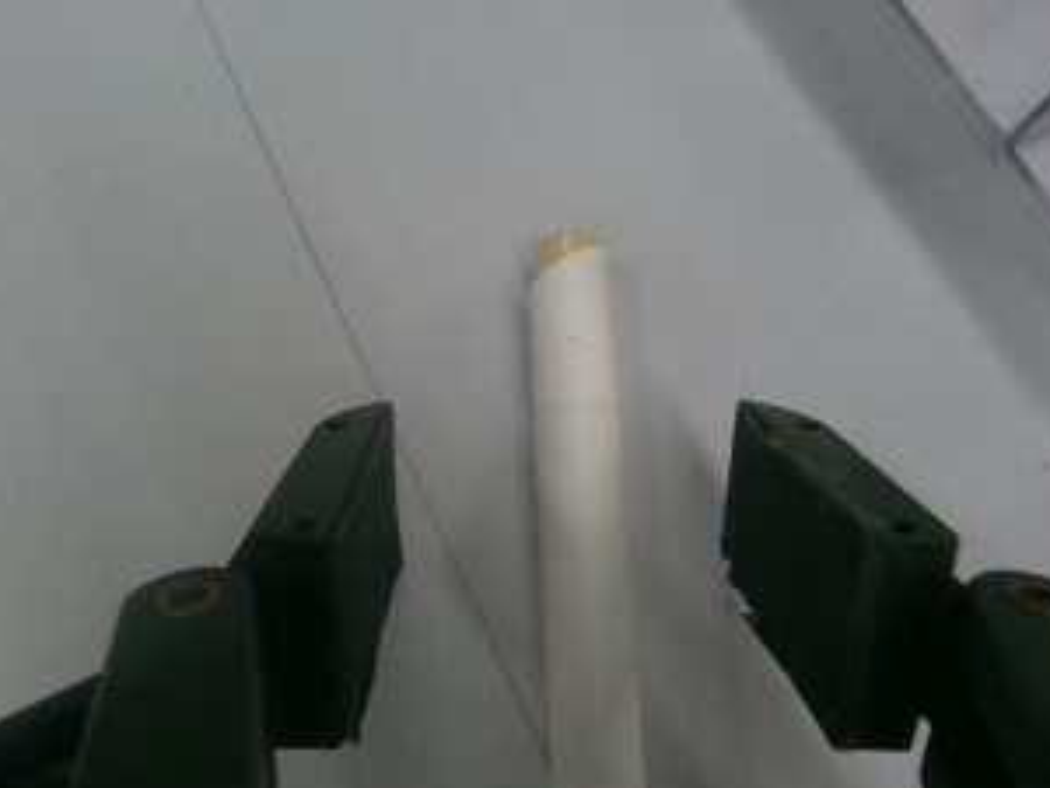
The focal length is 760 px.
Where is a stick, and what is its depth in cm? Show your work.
Location: (586, 527)
Edges: (538, 540), (625, 534)
Size in pixels = √((625 - 538)² + (540 - 534)²) = 87 px
Physical size ≈ 1.3 cm
Distance from the camera = focal length · physical size / size in pixels = 760 · 1.3 / 87 = 11.4 cm
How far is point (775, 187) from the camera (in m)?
0.129
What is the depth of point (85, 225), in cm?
13.7
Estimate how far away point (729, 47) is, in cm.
13.6
